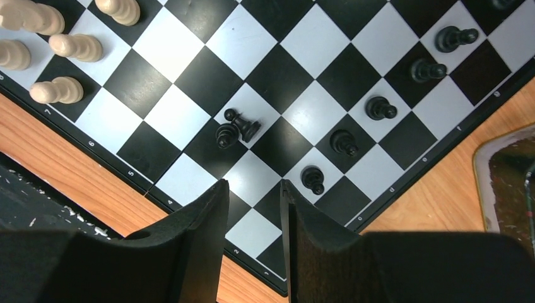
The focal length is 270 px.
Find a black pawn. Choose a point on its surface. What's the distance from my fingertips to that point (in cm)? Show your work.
Where the fingertips would meet: pixel (254, 185), depth ~ 14.9 cm
Black pawn: pixel (248, 126), depth ~ 16.8 cm
Forward = object depth - fingertip depth = 16.8 - 14.9 = 1.9 cm
Right of the fingertips ~ -0.4 cm
Down from the fingertips ~ -3.4 cm
Total distance = sqrt(forward**2 + right**2 + down**2) = sqrt(1.9**2 + (-0.4)**2 + (-3.4)**2) = 3.9 cm
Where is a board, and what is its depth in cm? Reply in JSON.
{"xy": [288, 61], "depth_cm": 17.0}
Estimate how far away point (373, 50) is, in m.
0.17
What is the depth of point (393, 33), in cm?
16.8
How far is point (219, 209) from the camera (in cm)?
11.2
